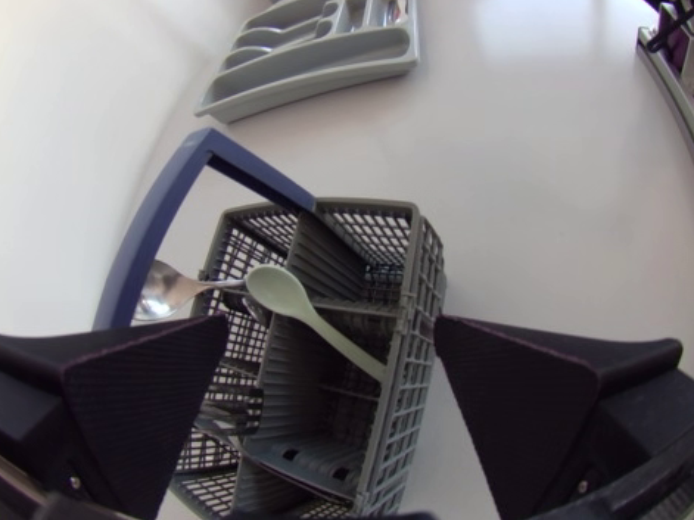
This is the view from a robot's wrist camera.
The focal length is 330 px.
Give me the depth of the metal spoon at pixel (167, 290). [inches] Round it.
8 in

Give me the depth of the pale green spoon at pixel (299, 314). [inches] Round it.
7 in

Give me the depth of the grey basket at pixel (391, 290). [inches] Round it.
11 in

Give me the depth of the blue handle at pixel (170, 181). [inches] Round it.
4 in

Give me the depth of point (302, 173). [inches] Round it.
15 in

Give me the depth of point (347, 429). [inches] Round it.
9 in

